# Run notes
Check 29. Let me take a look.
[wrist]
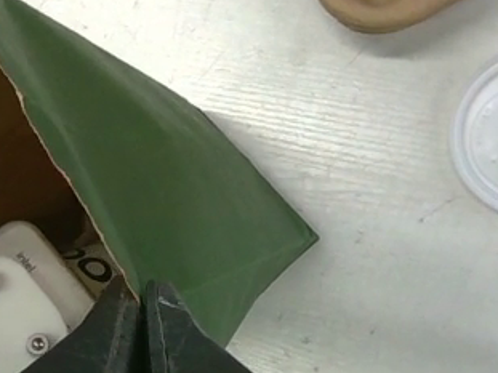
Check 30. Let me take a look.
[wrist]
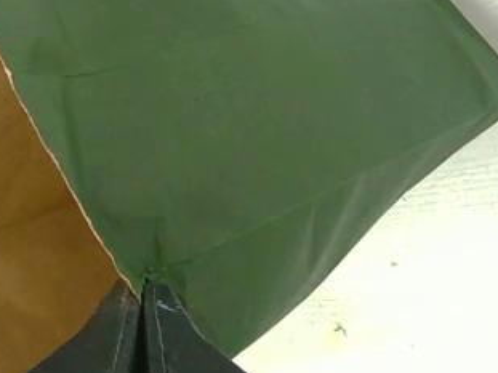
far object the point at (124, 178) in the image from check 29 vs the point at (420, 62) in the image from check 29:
The point at (420, 62) in the image from check 29.
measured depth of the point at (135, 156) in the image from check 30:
5.7in.
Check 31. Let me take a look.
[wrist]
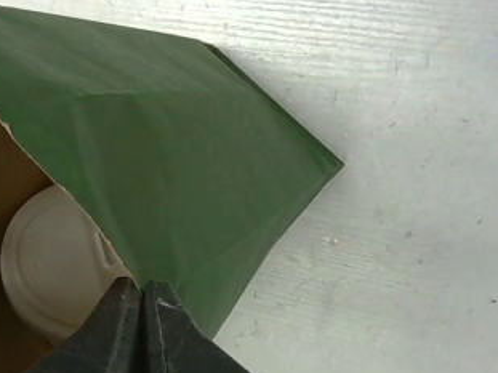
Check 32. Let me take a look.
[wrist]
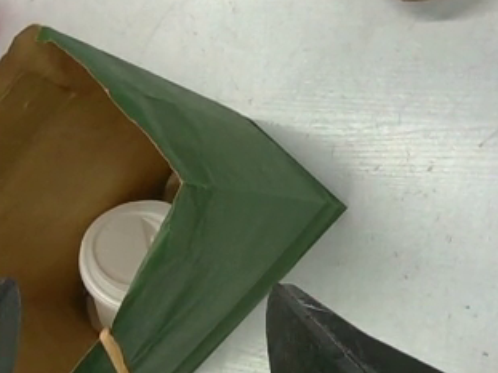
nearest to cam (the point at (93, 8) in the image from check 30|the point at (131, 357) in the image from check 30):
The point at (131, 357) in the image from check 30.
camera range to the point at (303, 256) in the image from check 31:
15.8in.
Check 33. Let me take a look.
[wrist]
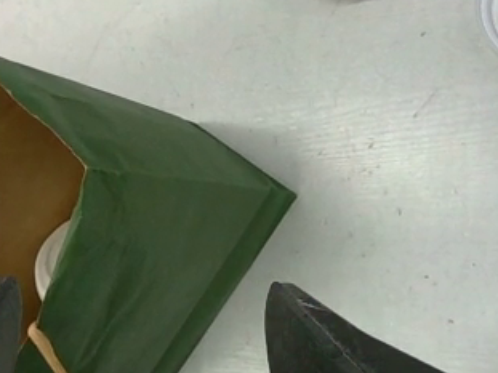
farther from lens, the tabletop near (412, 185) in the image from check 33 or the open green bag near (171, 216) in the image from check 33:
The tabletop.
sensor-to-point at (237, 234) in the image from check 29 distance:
8.7in.
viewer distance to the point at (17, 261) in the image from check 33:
17.2in.
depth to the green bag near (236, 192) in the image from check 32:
11.9in.
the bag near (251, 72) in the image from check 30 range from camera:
7.3in.
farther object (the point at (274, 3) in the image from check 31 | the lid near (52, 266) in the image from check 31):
The point at (274, 3) in the image from check 31.
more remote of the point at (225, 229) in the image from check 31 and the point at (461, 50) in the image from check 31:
The point at (461, 50) in the image from check 31.
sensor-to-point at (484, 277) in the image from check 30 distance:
14.9in.
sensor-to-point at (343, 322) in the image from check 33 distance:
4.5in.
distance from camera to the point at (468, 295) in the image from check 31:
15.0in.
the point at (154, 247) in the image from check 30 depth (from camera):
5.4in.
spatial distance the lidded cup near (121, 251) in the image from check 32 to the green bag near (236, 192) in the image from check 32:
6.1in.
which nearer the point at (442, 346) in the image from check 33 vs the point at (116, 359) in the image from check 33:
The point at (116, 359) in the image from check 33.
